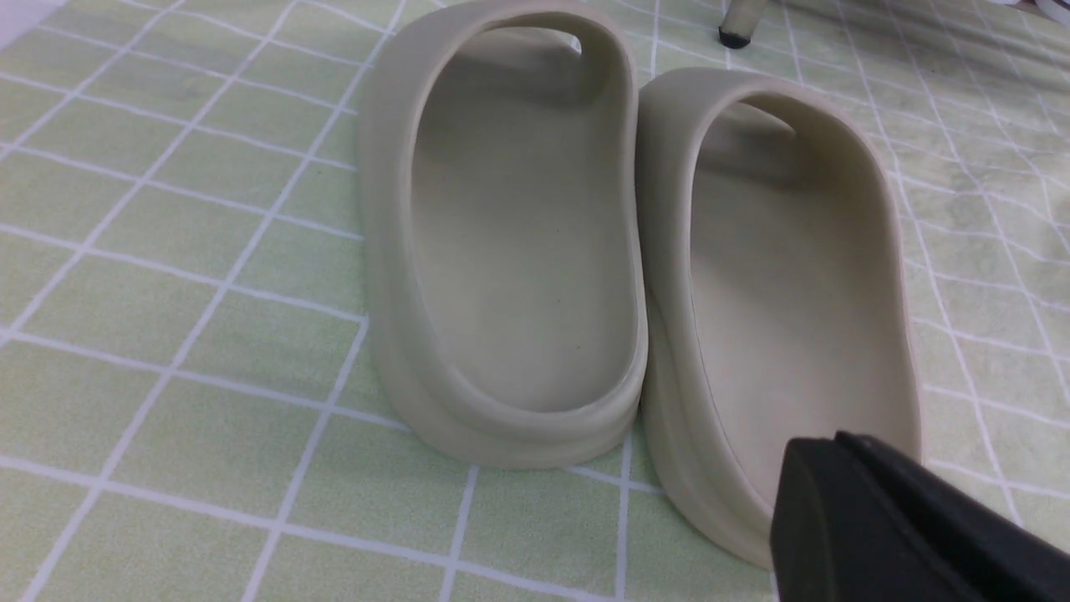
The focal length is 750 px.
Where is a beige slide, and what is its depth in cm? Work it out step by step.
Pixel: (786, 276)
Edges: (648, 320), (904, 312)
Span in the image = √((904 − 648)² + (320 − 312)²) = 256 px
Physical span ≈ 9.3 cm
Depth = focal length × physical span / span in the image = 750 × 9.3 / 256 = 27.2 cm
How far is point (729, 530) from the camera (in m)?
0.217
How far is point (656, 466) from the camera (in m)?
0.238
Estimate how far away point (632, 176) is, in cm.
27.5
